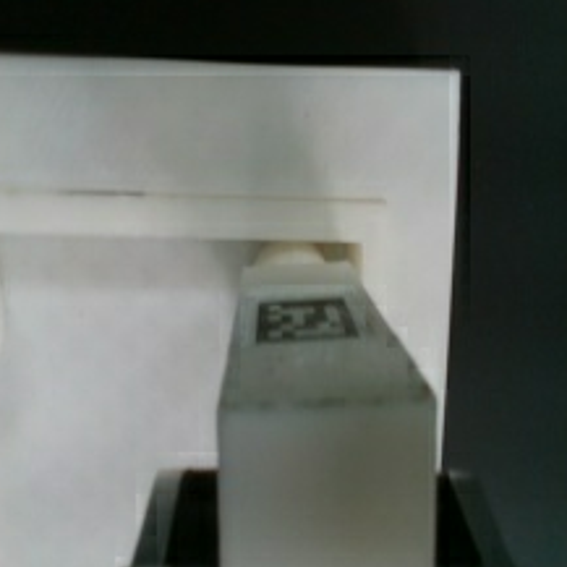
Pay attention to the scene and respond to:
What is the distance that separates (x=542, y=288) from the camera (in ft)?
0.502

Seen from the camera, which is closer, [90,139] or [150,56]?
[90,139]

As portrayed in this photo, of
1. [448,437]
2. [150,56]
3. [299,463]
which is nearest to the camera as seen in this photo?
[299,463]

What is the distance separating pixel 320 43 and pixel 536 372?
0.108 meters

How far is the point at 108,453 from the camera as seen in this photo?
151mm

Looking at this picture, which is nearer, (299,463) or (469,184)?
(299,463)

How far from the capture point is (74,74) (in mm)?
110

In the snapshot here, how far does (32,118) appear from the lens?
0.365 feet

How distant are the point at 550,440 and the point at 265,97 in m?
0.136

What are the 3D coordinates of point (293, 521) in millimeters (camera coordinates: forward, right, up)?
(62, 2, -20)

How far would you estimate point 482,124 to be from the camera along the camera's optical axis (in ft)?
0.474

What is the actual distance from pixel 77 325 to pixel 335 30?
10.5cm

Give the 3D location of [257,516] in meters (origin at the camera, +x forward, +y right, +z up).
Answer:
(0.062, -0.004, -0.020)

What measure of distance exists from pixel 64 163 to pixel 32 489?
0.257 ft

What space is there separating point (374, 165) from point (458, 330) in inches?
2.40

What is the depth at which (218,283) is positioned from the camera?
0.144 m

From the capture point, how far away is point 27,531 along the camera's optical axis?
0.153 m

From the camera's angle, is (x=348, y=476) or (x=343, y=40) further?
(x=343, y=40)

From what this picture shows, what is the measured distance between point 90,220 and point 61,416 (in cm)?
5.6

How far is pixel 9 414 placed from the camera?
0.484 ft

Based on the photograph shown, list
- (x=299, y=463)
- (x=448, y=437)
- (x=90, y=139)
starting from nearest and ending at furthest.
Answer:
1. (x=299, y=463)
2. (x=90, y=139)
3. (x=448, y=437)

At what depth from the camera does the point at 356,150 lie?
115 mm

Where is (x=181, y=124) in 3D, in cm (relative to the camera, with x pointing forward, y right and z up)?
(11.2, -2.8, 2.4)
